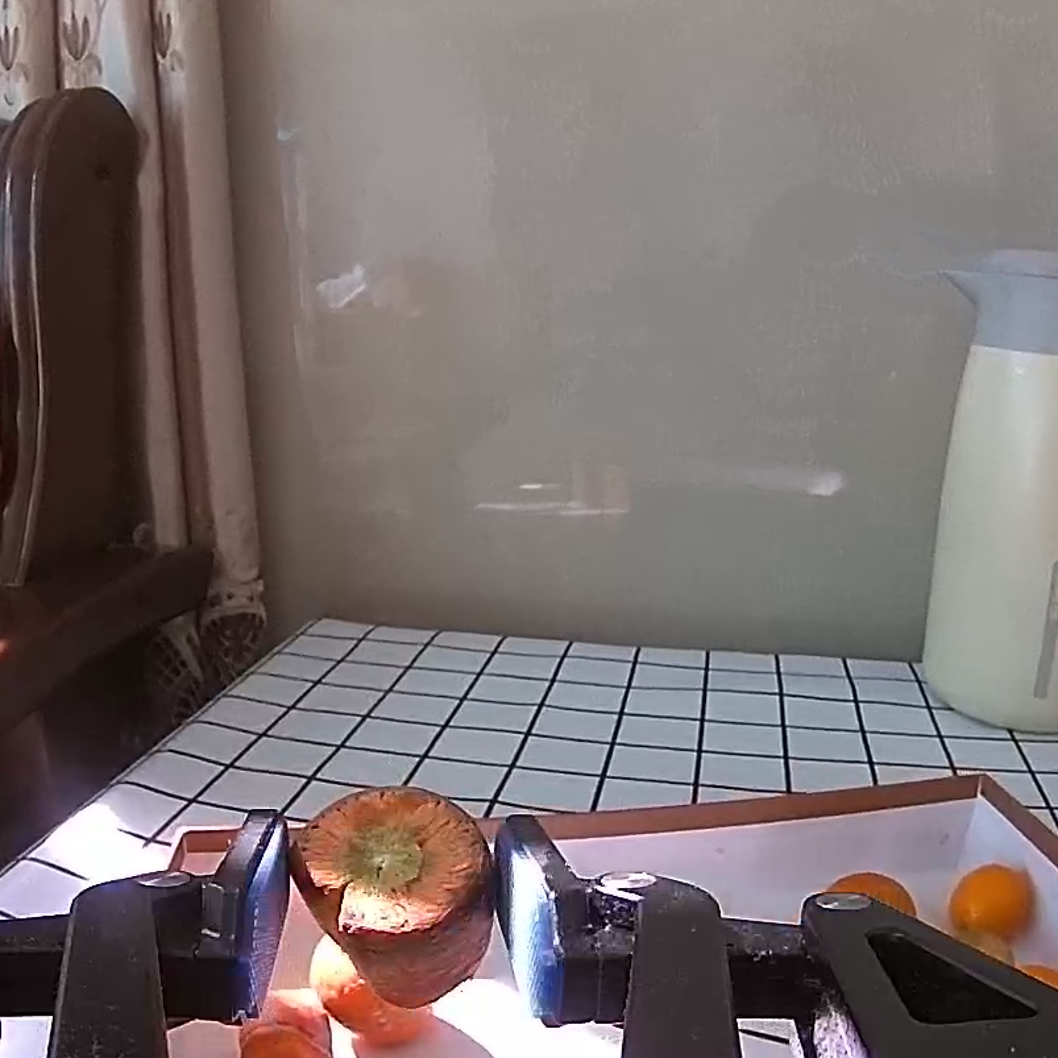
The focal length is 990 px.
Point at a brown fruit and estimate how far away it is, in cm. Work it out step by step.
Pixel: (391, 871)
Edge pixels: (342, 799), (472, 973)
Apparent span = sqrt((472 - 342)^2 + (973 - 799)^2) = 217 px
Physical span ≈ 3.4 cm
Distance from the camera = focal length * physical span / apparent span = 990 * 3.4 / 217 = 15.5 cm
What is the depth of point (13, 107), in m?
0.640
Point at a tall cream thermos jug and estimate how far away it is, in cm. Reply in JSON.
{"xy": [1042, 467], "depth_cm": 44.3}
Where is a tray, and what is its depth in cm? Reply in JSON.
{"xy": [764, 853], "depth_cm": 35.5}
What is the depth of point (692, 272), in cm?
60.6
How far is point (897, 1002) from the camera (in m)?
0.071
